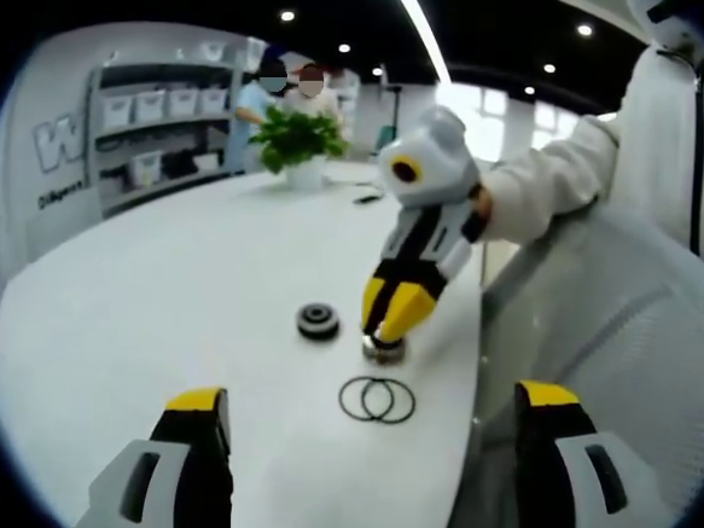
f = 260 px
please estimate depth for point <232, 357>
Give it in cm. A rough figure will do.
21 centimetres.
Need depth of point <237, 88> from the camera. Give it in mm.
1867 millimetres.
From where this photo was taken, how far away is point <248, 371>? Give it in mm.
202 millimetres.
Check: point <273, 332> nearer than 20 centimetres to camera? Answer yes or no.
No.
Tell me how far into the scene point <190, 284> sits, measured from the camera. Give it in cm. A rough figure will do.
32 centimetres.
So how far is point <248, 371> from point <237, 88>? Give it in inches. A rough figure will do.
104 inches.
